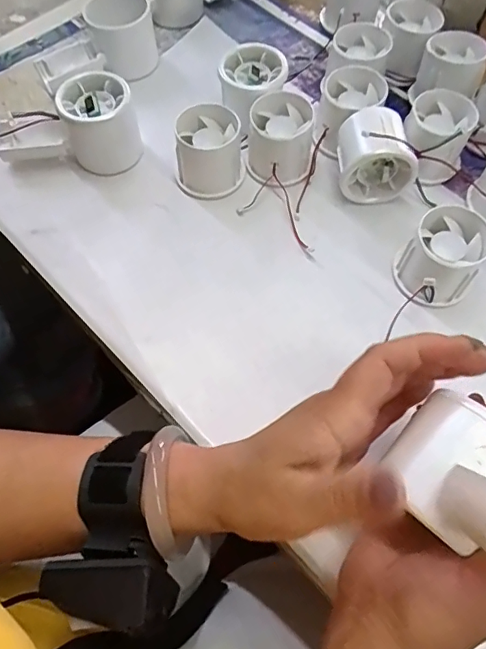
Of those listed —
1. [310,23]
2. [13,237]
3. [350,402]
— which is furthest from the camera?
[310,23]

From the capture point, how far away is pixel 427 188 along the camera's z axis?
407 mm

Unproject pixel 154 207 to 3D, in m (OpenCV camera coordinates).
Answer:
(-0.073, -0.096, 0.403)

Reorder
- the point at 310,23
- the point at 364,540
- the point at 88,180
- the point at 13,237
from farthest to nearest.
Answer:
the point at 310,23
the point at 88,180
the point at 13,237
the point at 364,540

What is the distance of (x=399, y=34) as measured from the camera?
43.8cm

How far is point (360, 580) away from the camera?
0.795 ft

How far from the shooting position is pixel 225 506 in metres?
0.23

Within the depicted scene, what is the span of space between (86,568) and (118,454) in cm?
5.8

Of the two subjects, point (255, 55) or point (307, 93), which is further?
point (307, 93)

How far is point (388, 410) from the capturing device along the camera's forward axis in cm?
27.5

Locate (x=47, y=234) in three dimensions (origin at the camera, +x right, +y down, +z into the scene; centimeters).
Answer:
(-15.7, -7.2, 39.1)

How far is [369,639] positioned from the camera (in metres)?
0.23

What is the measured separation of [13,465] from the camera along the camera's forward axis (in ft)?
0.91

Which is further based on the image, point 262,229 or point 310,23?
point 310,23

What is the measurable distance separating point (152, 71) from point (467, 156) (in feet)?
1.00

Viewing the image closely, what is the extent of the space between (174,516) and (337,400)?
10.2 centimetres

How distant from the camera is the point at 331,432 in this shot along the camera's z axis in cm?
22.2

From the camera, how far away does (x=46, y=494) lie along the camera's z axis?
0.876 feet

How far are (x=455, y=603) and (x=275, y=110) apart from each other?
35.4 centimetres

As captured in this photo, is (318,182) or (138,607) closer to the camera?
(138,607)

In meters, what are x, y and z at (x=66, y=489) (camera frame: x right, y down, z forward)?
(-0.096, 0.090, 0.267)

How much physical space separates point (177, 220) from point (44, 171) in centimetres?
12.9

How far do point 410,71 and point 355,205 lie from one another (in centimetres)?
15.8
